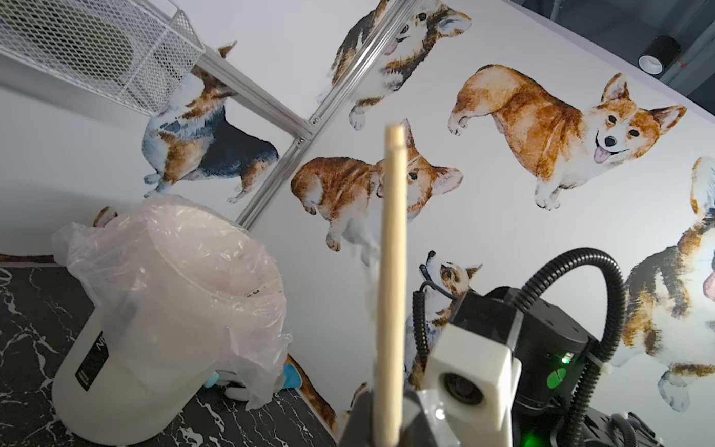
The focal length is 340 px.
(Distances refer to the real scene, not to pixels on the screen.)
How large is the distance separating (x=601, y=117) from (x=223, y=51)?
73.6cm

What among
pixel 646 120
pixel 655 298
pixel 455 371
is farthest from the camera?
pixel 646 120

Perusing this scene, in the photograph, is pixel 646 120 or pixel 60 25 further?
pixel 646 120

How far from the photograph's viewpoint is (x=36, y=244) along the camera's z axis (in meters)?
0.620

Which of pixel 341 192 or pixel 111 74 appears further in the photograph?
pixel 341 192

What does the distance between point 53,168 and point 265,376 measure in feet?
1.505

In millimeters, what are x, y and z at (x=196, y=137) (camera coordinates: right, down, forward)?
(-310, -158, 701)

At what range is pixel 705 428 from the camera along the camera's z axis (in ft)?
1.748

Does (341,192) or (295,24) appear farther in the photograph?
(341,192)

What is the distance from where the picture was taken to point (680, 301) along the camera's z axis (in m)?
0.567

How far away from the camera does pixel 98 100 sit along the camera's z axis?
1.802ft

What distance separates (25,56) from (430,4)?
0.773m

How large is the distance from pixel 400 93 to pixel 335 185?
0.870 ft

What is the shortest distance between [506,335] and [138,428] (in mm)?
505

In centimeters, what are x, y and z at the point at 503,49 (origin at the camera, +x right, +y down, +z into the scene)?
(33.4, -37.1, 74.6)

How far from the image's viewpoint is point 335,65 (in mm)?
818

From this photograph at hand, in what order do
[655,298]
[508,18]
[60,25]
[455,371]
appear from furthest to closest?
[508,18]
[655,298]
[60,25]
[455,371]

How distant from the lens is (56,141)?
545mm

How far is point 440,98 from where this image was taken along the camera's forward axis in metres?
0.790

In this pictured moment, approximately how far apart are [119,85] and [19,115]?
19.7cm

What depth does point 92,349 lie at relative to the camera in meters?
0.433

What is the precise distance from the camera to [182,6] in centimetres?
53.4

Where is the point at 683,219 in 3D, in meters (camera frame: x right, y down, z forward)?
(0.602, -0.007, 0.577)
